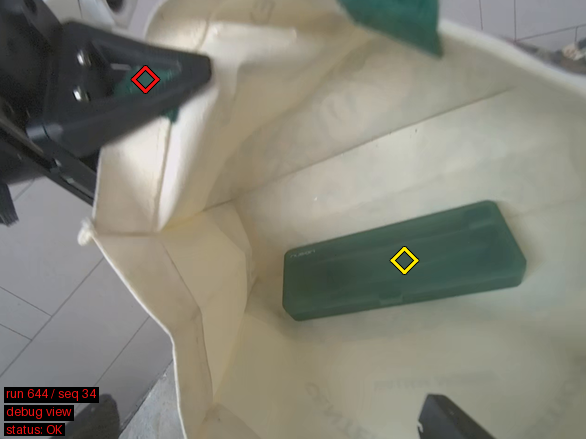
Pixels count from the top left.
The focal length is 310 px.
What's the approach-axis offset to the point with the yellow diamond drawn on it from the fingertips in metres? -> 0.149 meters
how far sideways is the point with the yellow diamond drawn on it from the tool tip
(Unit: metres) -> right 0.104 meters
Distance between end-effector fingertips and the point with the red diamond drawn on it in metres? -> 0.154 meters
